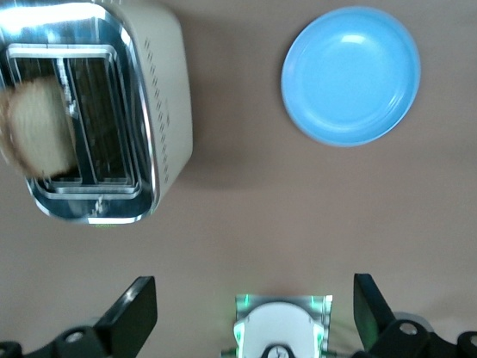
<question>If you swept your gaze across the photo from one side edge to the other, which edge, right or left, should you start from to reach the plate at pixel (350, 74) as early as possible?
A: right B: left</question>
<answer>A: right</answer>
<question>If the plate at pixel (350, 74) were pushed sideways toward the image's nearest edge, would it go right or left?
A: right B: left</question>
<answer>A: right</answer>
